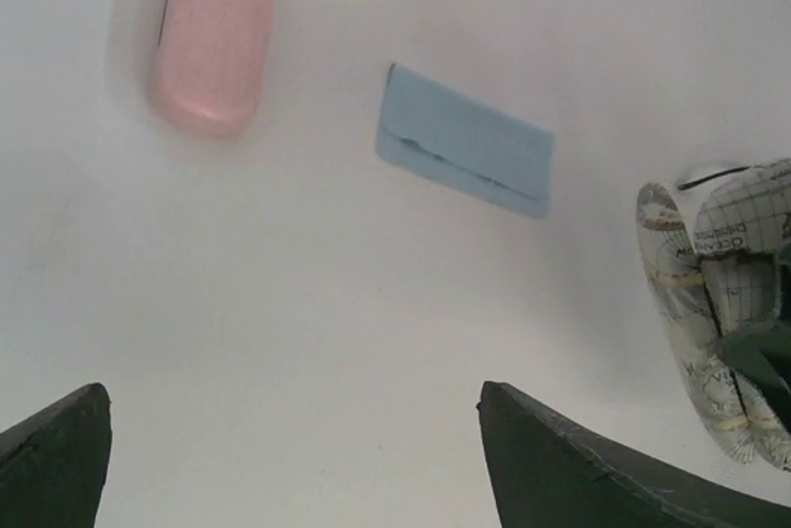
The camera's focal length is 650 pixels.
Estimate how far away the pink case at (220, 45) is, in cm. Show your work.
Physical span ≈ 6.1 cm
Edges: (159, 36), (266, 53)
Span in the image = √((266 - 159)² + (53 - 36)²) = 108 px
Depth = focal length × physical span / span in the image = 650 × 6.1 / 108 = 36.7 cm
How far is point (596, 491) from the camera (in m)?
0.091
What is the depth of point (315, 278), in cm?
37.9
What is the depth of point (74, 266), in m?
0.330
